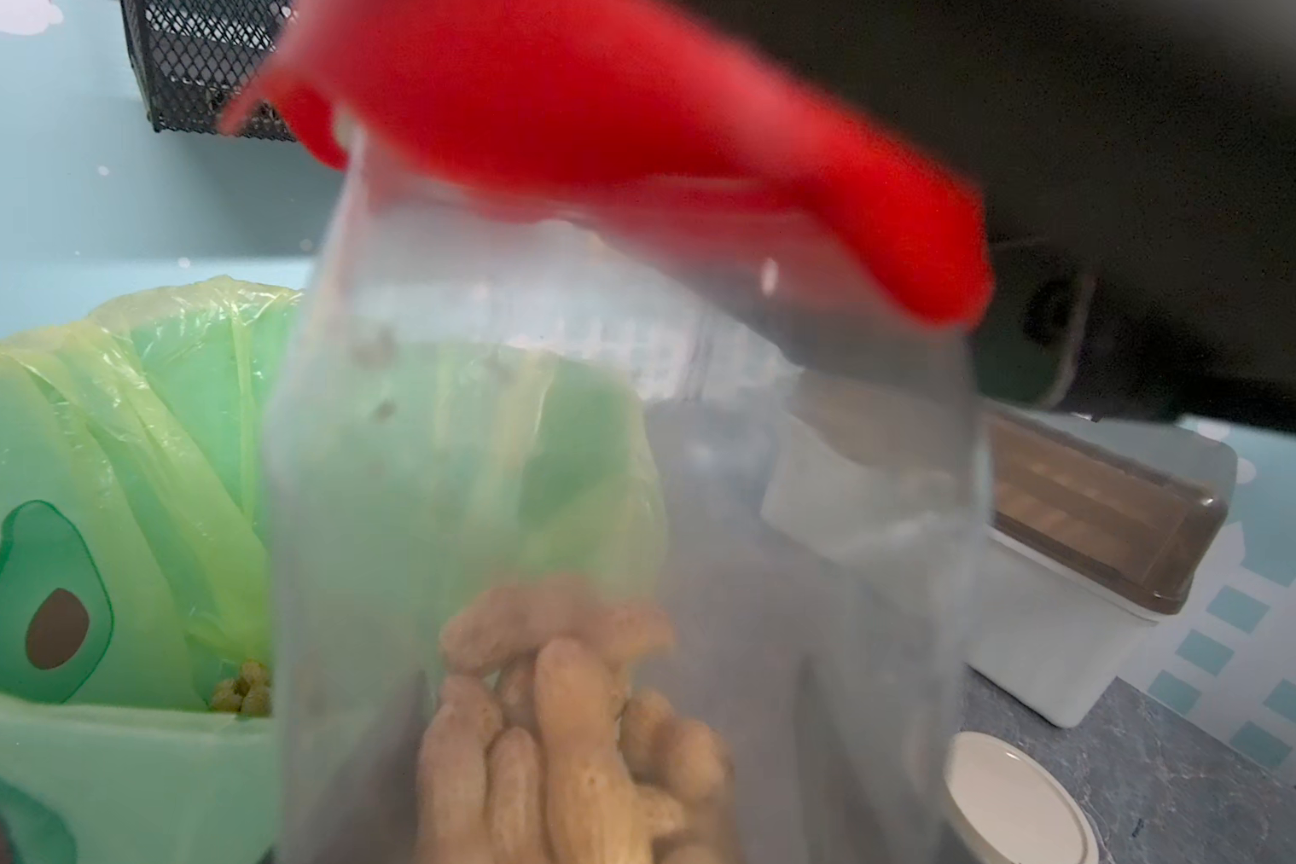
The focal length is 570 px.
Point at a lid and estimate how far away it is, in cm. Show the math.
Position in the image: (1114, 518)
Edge pixels: (1067, 567), (1112, 452)
Size in pixels = √((1112 - 1067)² + (567 - 452)²) = 123 px
True size ≈ 8.8 cm
Distance = focal length · true size / size in pixels = 570 · 8.8 / 123 = 40.8 cm
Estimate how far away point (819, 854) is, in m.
0.062
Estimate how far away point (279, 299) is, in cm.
27.0
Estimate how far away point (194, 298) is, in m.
0.250
